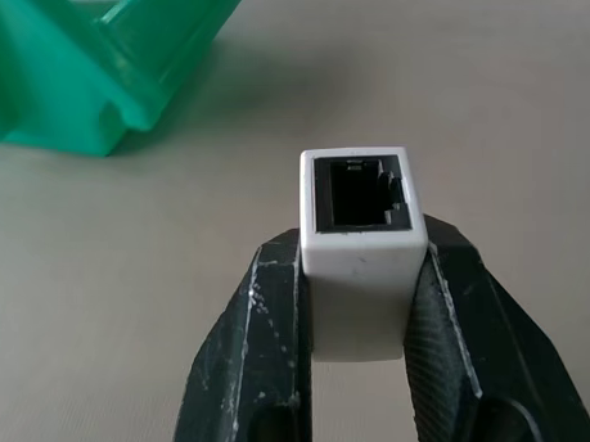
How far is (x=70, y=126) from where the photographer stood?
0.156 metres

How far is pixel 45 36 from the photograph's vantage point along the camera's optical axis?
12.6cm

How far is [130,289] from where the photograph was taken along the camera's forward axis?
5.02 inches

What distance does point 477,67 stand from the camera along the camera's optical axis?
20.6 centimetres

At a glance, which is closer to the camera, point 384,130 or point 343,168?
point 343,168

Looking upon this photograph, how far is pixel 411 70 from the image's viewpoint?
0.671 feet

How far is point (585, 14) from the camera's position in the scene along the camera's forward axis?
242 millimetres

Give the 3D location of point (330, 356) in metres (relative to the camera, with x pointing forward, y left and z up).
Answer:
(0.086, -0.006, -0.023)

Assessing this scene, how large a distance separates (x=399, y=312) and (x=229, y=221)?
0.074 m

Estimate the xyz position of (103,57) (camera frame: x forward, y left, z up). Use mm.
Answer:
(131, 49, 42)

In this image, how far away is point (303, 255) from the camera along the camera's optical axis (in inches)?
2.87

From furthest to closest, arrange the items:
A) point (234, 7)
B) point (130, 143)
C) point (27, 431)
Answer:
point (234, 7) > point (130, 143) > point (27, 431)

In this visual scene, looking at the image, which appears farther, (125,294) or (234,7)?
(234,7)

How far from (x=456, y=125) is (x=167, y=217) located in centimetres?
10.3

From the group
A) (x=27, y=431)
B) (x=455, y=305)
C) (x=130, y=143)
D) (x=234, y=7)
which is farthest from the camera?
(x=234, y=7)

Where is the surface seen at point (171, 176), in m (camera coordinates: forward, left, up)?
(0.158, 0.038, 0.014)

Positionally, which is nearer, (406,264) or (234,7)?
(406,264)

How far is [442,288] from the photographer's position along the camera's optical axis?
6.8 cm

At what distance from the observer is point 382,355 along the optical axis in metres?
0.085

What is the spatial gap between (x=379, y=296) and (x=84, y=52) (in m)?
0.099

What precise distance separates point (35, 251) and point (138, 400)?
5.6 cm

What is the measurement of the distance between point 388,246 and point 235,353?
0.025 metres

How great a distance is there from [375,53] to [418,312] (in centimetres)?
16.4
